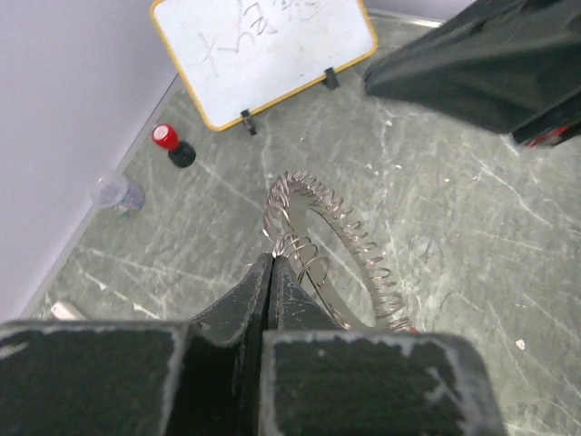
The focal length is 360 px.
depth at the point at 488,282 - 427 mm
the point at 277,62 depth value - 550 mm
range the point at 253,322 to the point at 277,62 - 541 mm
